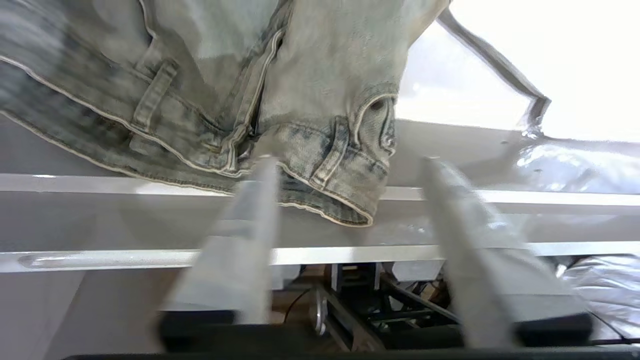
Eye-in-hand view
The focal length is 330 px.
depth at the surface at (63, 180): 23.3 centimetres
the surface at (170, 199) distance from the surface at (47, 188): 8.4 centimetres
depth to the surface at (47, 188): 23.3 centimetres
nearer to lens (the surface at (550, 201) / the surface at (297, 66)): the surface at (297, 66)
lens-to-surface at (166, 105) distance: 24.1 centimetres
